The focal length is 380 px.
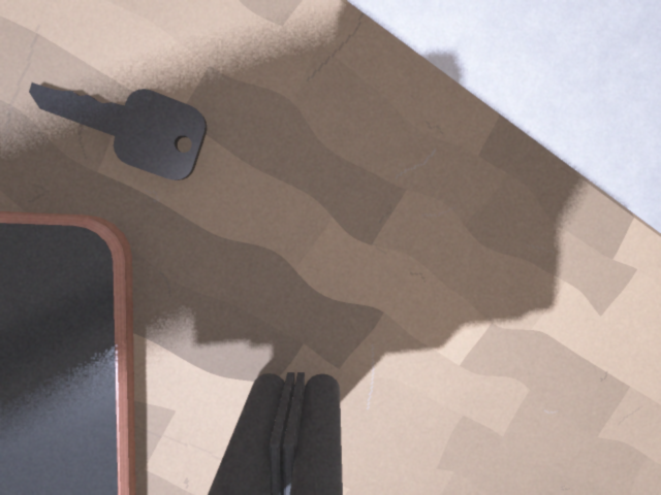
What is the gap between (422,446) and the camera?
117mm

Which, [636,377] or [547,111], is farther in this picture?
[547,111]

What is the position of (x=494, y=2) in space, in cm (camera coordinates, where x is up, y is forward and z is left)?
(60.2, 93.4, -40.1)

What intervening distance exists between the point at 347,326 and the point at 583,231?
77 millimetres

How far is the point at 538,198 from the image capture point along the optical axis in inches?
4.39

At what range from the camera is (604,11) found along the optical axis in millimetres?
982

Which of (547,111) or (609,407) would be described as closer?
(609,407)

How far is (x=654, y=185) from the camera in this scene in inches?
42.46

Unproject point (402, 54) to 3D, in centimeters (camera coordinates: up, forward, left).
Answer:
(5.1, 9.9, -1.9)

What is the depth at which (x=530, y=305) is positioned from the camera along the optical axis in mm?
116

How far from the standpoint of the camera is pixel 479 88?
958 millimetres

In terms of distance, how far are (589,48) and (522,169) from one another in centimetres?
118.4

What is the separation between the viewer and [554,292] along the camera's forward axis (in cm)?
11.7

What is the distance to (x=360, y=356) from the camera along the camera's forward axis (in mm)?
109

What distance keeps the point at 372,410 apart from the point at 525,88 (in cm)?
109.3

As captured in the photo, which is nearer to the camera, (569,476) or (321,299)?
(321,299)

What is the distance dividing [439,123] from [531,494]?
0.124m

